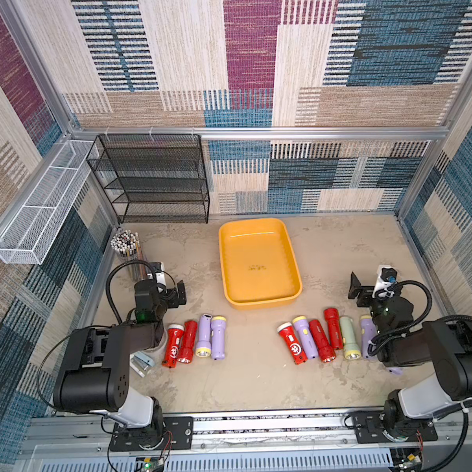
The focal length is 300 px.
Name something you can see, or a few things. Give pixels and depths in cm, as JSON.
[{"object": "black mesh shelf rack", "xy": [148, 179], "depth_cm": 111.7}]
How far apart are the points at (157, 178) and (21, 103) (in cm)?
44.4
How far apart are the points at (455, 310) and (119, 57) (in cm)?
124.3
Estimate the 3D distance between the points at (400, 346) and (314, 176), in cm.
67.7
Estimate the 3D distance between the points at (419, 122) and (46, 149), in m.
1.14
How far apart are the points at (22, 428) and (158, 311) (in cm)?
43.7
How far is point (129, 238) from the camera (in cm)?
91.4
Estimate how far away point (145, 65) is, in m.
0.81
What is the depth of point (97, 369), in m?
0.47
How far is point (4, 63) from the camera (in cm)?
70.5
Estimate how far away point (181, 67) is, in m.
0.81
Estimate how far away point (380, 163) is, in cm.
108.1
